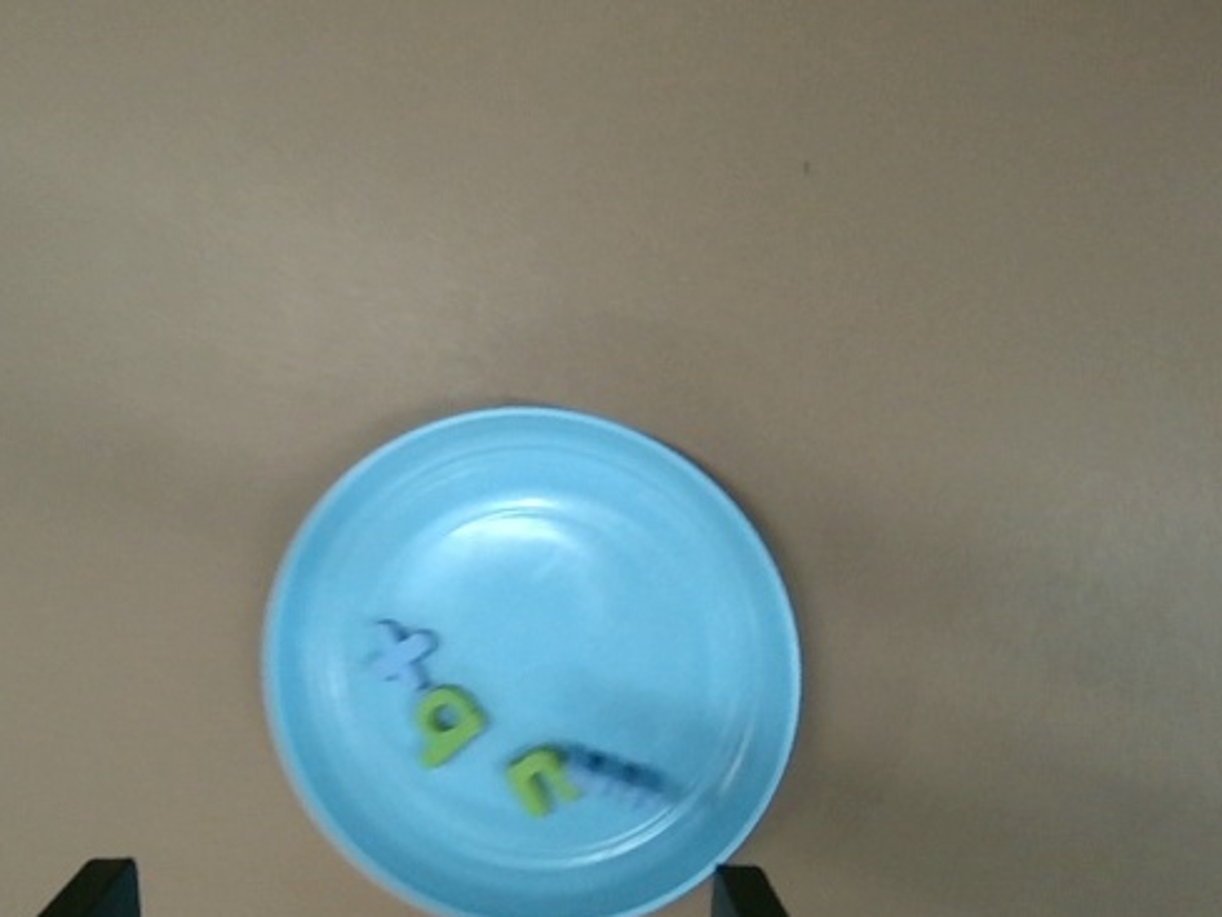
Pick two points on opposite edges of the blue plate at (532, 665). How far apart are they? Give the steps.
True size ~ 19.9 cm
Opposite edges: (264, 671), (797, 671)
Apparent size = 797 - 264 = 533 px
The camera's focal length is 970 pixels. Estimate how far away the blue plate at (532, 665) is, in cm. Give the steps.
Depth = focal length * true size / apparent size = 970 * 19.9 / 533 = 36.2 cm
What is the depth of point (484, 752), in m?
0.388
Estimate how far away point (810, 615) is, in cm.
36.4
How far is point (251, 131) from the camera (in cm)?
38.2
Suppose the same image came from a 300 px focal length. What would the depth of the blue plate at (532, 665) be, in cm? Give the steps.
Depth = focal length * true size / apparent size = 300 * 19.9 / 533 = 11.2 cm
